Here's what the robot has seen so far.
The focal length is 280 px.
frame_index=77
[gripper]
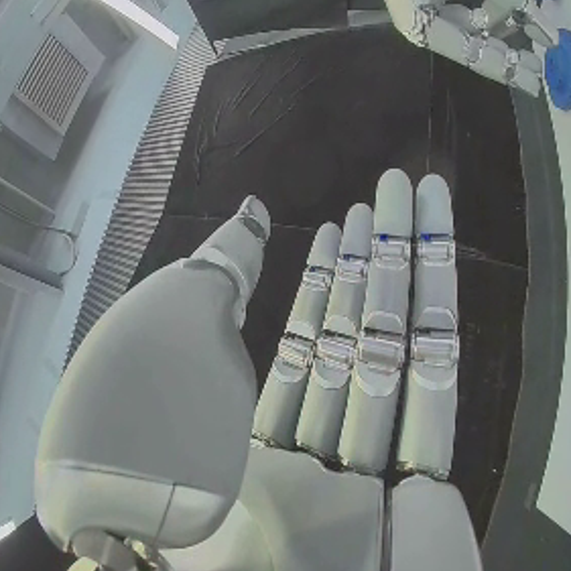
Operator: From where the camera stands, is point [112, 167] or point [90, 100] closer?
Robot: Point [112, 167].
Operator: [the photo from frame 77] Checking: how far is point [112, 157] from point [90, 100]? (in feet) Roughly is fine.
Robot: Approx. 3 feet.
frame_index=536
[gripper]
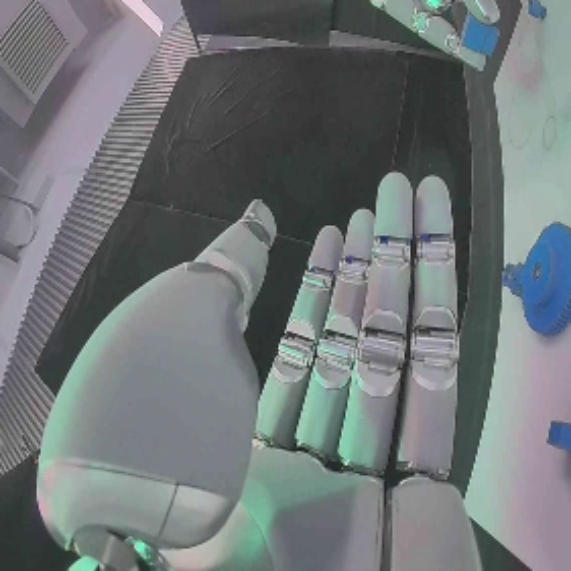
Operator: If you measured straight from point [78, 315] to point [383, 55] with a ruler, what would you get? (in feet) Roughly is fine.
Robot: Approx. 5 feet.
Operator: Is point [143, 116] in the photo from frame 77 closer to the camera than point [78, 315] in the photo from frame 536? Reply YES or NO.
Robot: NO.
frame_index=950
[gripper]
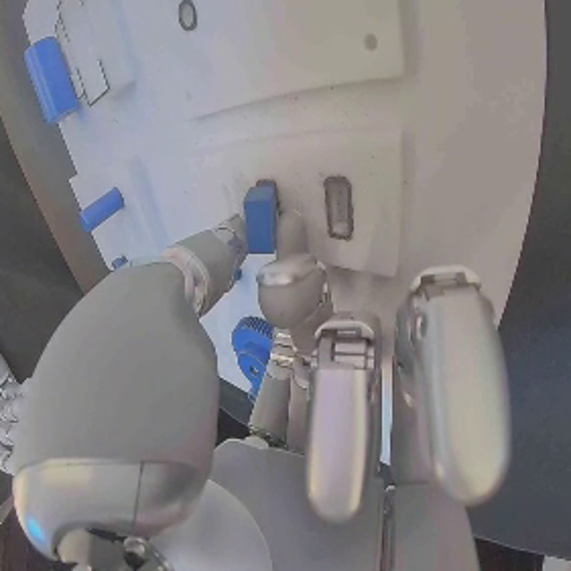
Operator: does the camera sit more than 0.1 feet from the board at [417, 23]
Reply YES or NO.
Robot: YES.
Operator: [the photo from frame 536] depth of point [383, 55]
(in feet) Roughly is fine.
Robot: Approx. 3 feet.
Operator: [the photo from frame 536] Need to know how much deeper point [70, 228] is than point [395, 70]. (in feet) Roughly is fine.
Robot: Approx. 1 foot.
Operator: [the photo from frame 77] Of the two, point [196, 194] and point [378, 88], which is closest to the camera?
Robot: Point [378, 88].
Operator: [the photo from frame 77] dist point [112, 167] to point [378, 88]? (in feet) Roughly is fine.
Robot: Approx. 5 feet.
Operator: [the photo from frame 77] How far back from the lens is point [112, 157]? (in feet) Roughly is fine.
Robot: Approx. 5 feet.
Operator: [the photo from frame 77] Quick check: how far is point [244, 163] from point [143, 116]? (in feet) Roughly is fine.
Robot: Approx. 4 feet.
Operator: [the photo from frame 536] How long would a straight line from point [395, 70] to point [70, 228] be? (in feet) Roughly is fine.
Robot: Approx. 5 feet.
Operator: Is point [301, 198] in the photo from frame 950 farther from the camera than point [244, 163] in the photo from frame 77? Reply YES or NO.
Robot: NO.
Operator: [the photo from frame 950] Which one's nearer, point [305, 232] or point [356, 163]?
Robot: Point [356, 163].
